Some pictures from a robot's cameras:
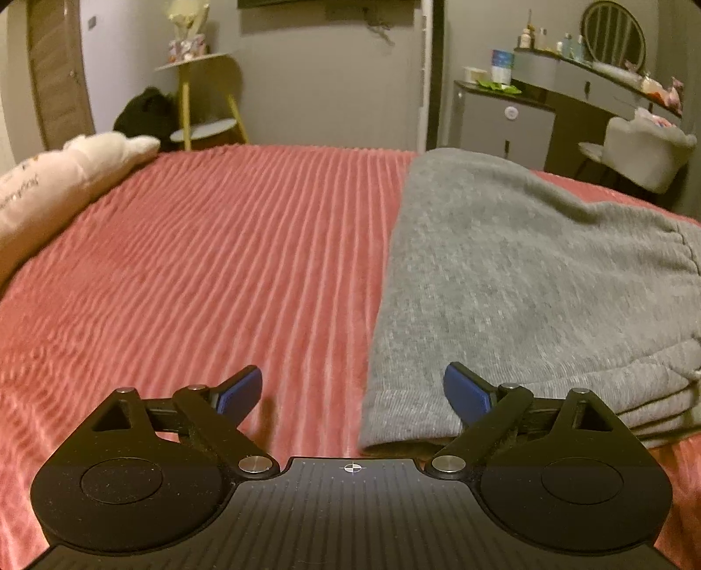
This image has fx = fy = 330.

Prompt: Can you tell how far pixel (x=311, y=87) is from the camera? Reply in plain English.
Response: Depth: 62.4 inches.

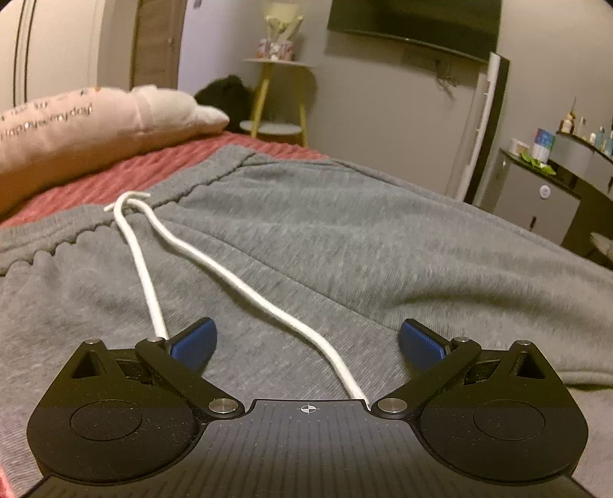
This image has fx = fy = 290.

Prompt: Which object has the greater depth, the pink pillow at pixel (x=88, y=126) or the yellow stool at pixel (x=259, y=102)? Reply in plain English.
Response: I'd go with the yellow stool.

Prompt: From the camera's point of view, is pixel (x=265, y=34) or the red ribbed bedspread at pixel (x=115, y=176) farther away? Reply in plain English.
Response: It's pixel (x=265, y=34).

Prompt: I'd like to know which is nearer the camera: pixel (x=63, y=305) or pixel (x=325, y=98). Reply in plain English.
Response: Pixel (x=63, y=305), by the look of it.

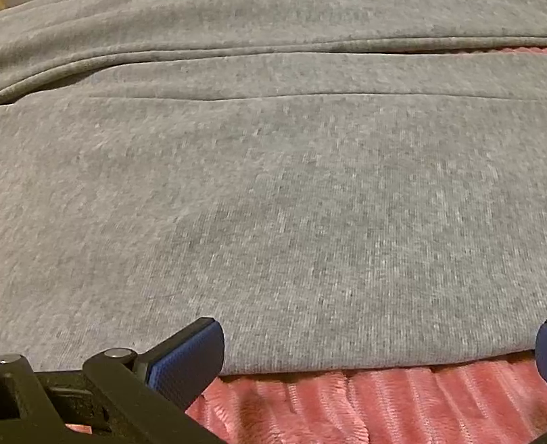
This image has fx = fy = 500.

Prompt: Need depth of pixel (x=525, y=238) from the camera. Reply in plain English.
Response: Around 8.8 inches.

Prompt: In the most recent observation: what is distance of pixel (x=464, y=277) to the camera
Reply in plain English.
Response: It's roughly 8.5 inches from the lens.

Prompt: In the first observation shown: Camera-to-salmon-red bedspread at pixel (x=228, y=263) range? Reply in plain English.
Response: 10.8 inches or so.

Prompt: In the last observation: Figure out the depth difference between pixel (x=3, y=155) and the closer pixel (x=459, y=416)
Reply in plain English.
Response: 4.9 inches farther.

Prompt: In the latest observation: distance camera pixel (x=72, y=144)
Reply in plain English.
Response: It's roughly 11.8 inches from the lens.

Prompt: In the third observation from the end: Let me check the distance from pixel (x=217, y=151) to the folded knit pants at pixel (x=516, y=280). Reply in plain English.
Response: approx 19.7 inches

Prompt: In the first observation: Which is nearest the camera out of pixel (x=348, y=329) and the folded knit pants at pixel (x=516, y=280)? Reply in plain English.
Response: The folded knit pants at pixel (x=516, y=280) are closer to the camera.

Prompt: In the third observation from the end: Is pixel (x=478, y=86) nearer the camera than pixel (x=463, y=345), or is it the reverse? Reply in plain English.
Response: Pixel (x=463, y=345) is closer.

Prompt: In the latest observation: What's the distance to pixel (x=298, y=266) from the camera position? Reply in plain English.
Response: Close to 9.2 inches.

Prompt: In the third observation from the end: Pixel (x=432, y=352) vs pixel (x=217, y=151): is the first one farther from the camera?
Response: Nope.

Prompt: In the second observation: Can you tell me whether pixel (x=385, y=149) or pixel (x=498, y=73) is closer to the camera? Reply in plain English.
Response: The nearer one is pixel (x=498, y=73).

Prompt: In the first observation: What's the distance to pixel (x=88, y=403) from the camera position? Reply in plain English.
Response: It's about 6.8 inches away.

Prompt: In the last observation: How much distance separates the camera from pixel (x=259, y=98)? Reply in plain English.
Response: Roughly 12.8 inches from the viewpoint.

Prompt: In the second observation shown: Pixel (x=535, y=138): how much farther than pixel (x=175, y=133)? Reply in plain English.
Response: Pixel (x=535, y=138) sits 30.4 inches further back.

